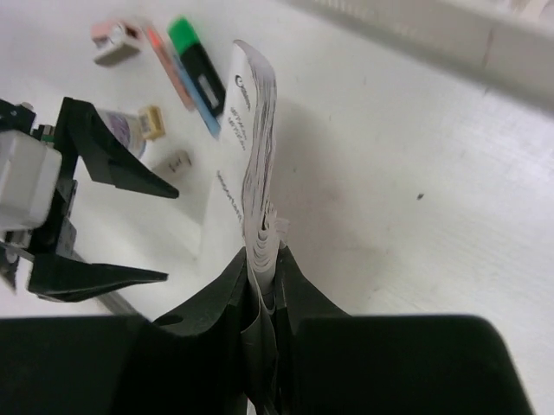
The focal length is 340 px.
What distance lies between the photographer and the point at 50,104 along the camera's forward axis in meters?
0.474

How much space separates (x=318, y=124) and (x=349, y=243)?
0.356ft

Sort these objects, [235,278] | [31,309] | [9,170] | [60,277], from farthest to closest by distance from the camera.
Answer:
[31,309]
[60,277]
[9,170]
[235,278]

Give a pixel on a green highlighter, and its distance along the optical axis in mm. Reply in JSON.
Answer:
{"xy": [195, 52], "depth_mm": 337}

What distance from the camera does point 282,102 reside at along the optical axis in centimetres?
31.5

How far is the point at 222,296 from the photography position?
0.293 ft

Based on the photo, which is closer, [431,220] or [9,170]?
[9,170]

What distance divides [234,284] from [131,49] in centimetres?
37.8

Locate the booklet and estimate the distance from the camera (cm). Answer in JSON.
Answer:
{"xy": [255, 130], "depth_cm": 13.4}

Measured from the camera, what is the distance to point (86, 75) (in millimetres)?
435

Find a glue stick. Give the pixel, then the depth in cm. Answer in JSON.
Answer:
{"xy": [130, 130], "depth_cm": 38.0}

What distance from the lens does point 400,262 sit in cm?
28.1

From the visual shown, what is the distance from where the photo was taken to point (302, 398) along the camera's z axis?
29 mm

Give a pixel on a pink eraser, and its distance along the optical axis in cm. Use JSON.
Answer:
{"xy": [117, 39], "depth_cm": 36.7}

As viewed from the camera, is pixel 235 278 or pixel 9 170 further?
pixel 9 170

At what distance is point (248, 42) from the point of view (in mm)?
325

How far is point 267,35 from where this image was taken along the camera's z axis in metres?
0.316

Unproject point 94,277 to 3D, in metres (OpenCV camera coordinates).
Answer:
(-0.129, 0.047, 0.239)

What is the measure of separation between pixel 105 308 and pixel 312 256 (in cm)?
31.6

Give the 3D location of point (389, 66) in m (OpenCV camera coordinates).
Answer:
(0.089, -0.115, 0.270)

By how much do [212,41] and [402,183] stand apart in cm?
23.4
